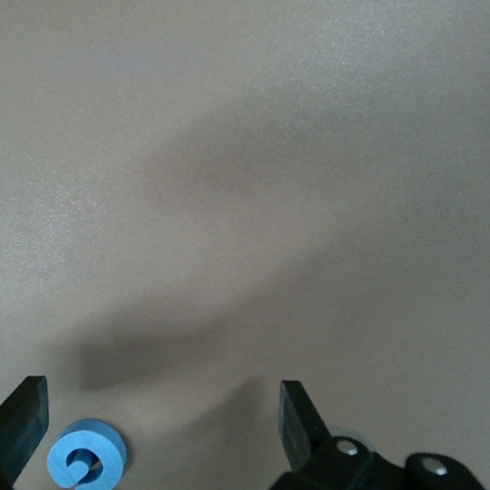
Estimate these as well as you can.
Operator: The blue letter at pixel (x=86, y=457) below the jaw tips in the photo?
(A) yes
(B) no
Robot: A
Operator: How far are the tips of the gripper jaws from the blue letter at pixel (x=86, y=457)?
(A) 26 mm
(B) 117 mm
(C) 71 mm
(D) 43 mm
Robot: D
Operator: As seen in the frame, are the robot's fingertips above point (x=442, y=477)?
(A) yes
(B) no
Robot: A
